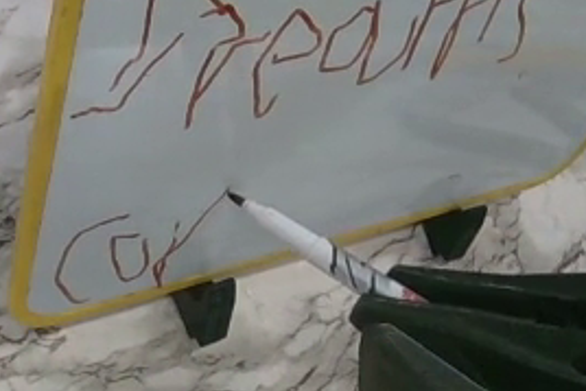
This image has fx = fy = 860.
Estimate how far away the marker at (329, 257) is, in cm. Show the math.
Actual size ≈ 6.5 cm
Endpoints: (229, 196), (394, 298)
Apparent size = √((394 - 229)² + (298 - 196)²) = 194 px
Distance from the camera = focal length × actual size / apparent size = 860 × 6.5 / 194 = 28.8 cm
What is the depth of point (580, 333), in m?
0.224
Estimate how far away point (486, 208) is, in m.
0.445
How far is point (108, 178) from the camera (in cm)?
25.1
